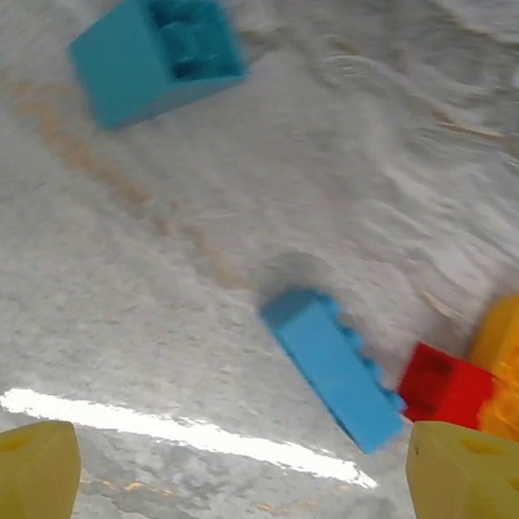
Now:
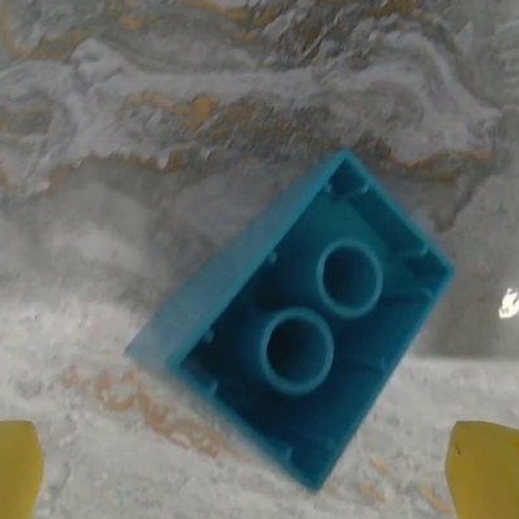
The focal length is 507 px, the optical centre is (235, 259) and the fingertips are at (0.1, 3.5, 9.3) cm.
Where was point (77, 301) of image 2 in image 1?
[37, 28]
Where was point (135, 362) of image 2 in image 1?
[53, 80]
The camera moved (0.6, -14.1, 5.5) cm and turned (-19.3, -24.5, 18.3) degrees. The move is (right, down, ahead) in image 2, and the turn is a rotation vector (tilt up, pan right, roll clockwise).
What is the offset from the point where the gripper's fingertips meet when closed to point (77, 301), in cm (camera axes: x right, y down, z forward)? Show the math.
Match in image 1: (37, 28)
Lens distortion: small
Without the rotation = (37, 28) rotated by (19.3, 24.5, -18.3) degrees = (149, -127)
Shift in y = -127 - 301 = -428 px
Pixels from centre = -127 - 259 = -386 px
Depth = (focal length × move down - pixels from centre × move ahead) / shift = (507 × (-14.1) - (-386) × 5.5) / (-428) = (-7148.7 - (-2123)) / (-428) = -5025.7 / (-428) = 11.7 cm
Right of the camera = (x - centre x) × depth / focal length = (77 - 235) × 11.7 / 507 = -3.6 cm
Down from the camera = (y - centre y) × depth / focal length = (301 - 259) × 11.7 / 507 = 1.0 cm
Offset = (right, down, depth) - fingertips = (-3.6, 1.0, 11.7) - (0.1, 3.5, 9.3) = (-3.7, -2.5, 2.4) cm
Between the fingers? no
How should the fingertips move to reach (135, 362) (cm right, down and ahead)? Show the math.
Match in image 1: (53, 80)
Lens distortion: small
Without the rotation = (53, 80) rotated by (19.3, 24.5, -18.3) degrees = (185, -76)
Shift in y = -76 - 362 = -438 px
Pixels from centre = -76 - 259 = -335 px
Depth = (focal length × move down - pixels from centre × move ahead) / shift = (507 × (-14.1) - (-335) × 5.5) / (-438) = (-7148.7 - (-1842.5)) / (-438) = -5306.2 / (-438) = 12.1 cm
Right of the camera = (x - centre x) × depth / focal length = (135 - 235) × 12.1 / 507 = -2.4 cm
Down from the camera = (y - centre y) × depth / focal length = (362 - 259) × 12.1 / 507 = 2.5 cm
Offset = (right, down, depth) - fingertips = (-2.4, 2.5, 12.1) - (0.1, 3.5, 9.3) = (-2.5, -1.0, 2.8) cm
Between the fingers? no
